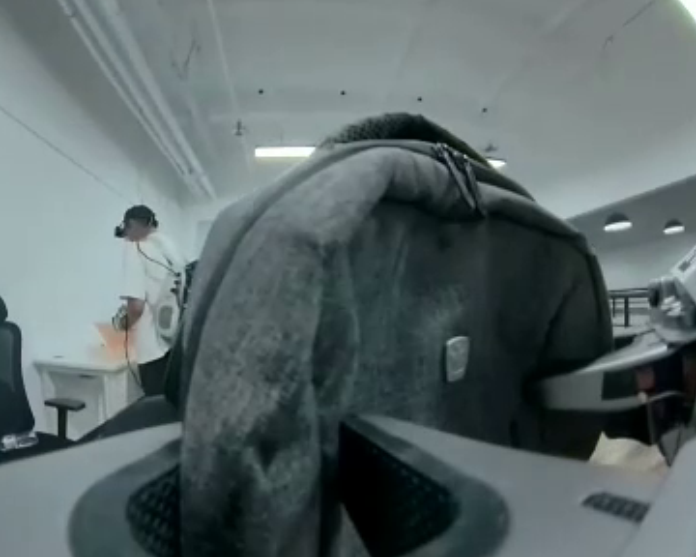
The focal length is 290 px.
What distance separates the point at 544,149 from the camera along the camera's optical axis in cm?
405.6

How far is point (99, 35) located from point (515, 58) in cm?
390.3

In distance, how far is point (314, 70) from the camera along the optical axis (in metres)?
2.844

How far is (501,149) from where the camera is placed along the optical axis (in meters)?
4.513

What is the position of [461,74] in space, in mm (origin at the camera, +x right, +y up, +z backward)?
(1424, 2372, -3076)

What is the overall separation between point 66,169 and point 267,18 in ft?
6.978

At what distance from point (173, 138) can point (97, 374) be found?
2215 millimetres

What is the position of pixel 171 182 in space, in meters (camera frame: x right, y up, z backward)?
(-2.279, 1.293, -3.289)

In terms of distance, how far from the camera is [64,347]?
1.308 metres

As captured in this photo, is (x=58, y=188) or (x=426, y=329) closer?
(x=426, y=329)

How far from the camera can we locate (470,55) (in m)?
2.766

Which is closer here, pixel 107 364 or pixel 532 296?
pixel 532 296

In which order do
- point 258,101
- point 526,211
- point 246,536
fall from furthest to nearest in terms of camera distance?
1. point 258,101
2. point 526,211
3. point 246,536

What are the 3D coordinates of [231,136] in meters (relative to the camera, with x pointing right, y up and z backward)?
(-1.548, 1.994, -3.588)

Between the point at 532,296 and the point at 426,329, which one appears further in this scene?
the point at 532,296

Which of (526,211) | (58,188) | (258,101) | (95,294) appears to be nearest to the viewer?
(526,211)

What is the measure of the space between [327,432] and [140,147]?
3.458m

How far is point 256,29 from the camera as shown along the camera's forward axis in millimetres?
2147

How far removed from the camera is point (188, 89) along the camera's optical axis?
7.493 ft

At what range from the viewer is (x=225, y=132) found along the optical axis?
3474mm

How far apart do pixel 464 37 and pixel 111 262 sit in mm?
4012

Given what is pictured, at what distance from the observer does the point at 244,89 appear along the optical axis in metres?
2.949

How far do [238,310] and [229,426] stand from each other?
33mm
